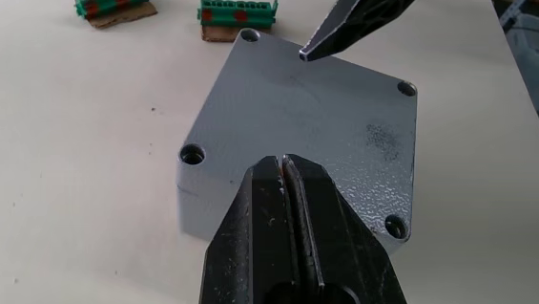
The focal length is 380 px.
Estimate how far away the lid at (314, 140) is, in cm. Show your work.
True size ~ 8.2 cm
Edges: (189, 133), (414, 146)
Size in the image = sqrt((414 - 189)**2 + (146 - 133)**2) = 225 px
Distance = focal length * true size / size in the image = 380 * 8.2 / 225 = 13.8 cm
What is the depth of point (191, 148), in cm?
12.2
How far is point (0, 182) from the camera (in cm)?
16.2
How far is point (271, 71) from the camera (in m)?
0.15
